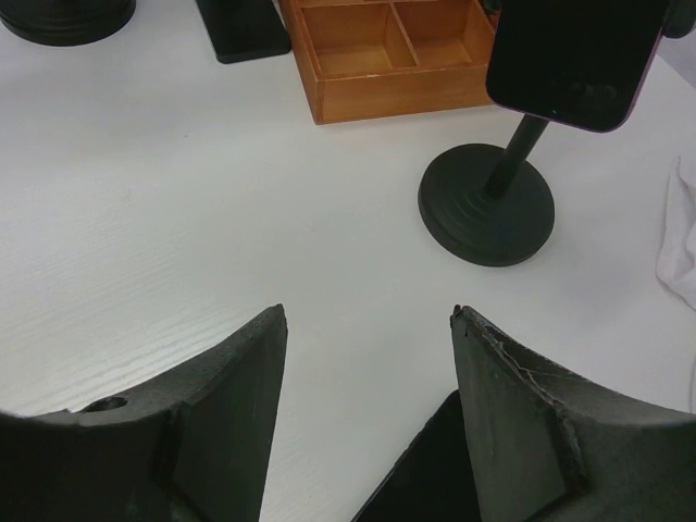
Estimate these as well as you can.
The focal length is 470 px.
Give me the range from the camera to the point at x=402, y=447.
29.2cm
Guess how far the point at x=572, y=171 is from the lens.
41.0cm
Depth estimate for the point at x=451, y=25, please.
45.4cm
